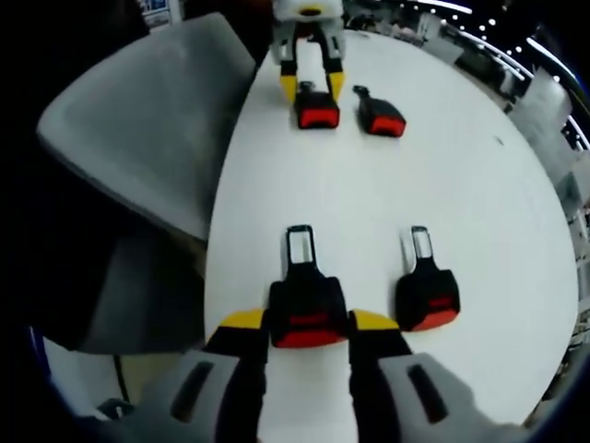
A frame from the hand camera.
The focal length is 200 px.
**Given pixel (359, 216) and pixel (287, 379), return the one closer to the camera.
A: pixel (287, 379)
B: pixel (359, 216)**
A

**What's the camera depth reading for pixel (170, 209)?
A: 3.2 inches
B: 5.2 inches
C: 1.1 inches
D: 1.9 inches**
B

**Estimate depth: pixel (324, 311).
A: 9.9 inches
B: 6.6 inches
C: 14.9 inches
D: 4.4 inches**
D

